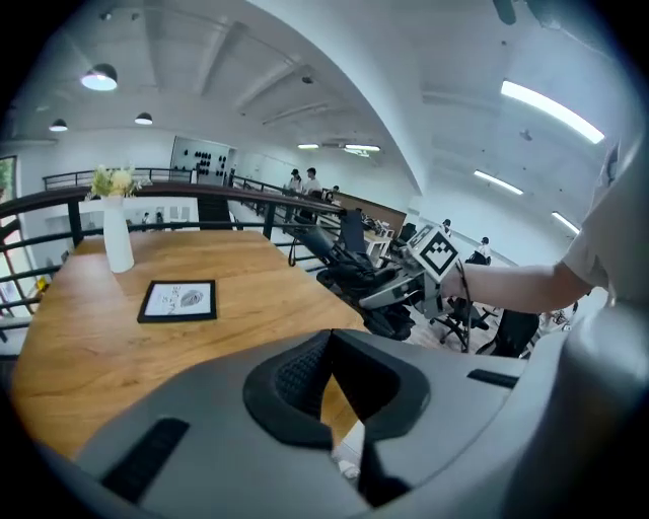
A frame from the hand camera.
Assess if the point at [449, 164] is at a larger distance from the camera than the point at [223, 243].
Yes.
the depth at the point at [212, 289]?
It's roughly 1.3 ft from the lens.
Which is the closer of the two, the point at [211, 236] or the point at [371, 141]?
That's the point at [211, 236].
